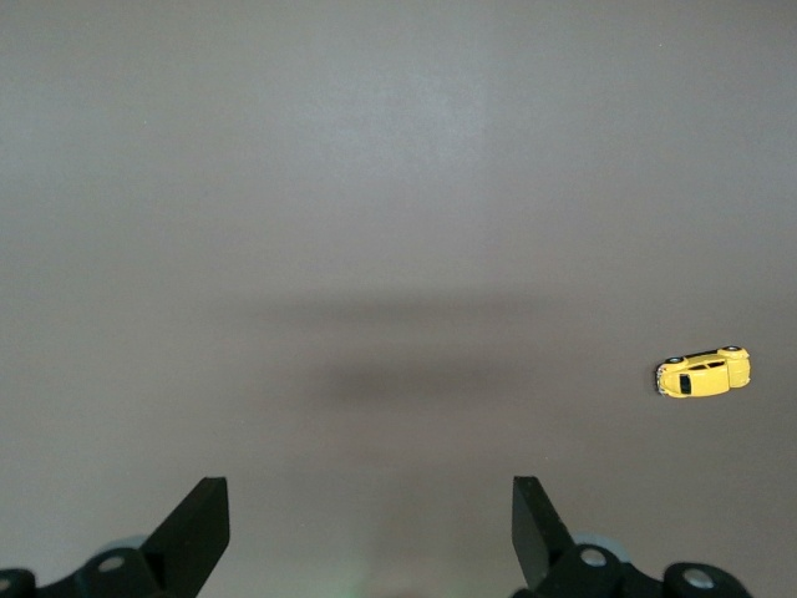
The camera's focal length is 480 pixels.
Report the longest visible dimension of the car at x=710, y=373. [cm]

Around 10.9 cm long.

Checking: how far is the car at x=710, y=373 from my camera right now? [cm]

I'd say 55.5 cm.

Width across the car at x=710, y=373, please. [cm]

Somewhere near 5.0 cm.

